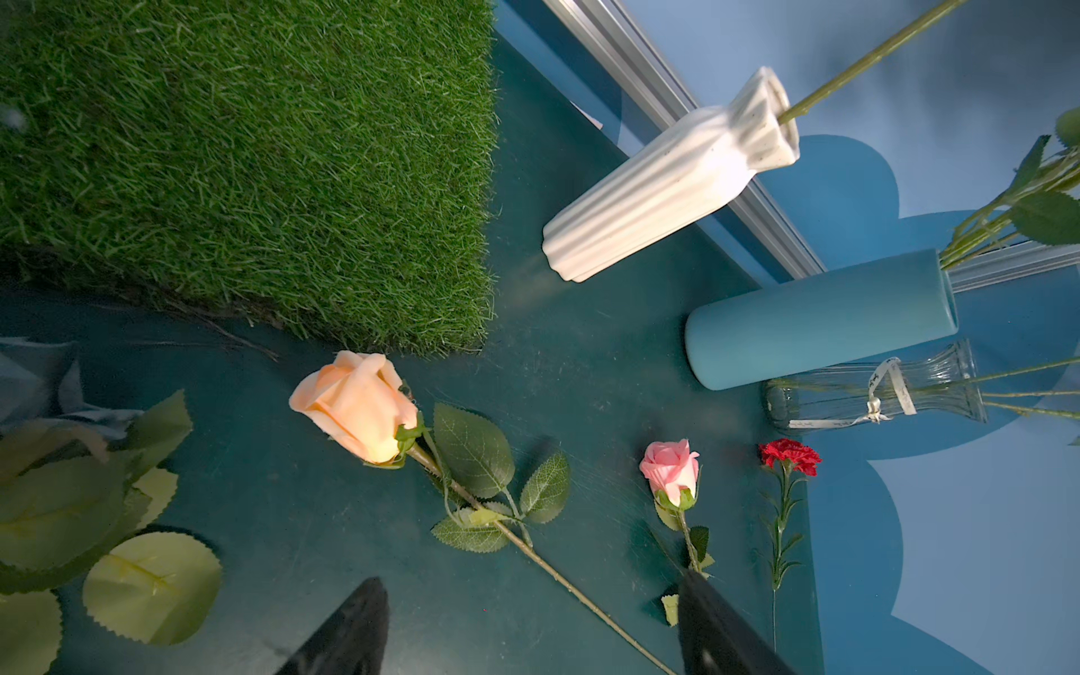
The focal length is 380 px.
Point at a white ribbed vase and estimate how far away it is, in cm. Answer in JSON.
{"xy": [699, 162], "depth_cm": 21.6}
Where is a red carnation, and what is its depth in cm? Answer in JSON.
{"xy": [785, 448], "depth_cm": 49.2}
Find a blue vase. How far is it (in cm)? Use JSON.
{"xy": [872, 307], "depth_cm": 31.4}
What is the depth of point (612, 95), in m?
0.362
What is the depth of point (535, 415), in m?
0.287
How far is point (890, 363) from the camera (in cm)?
46.9
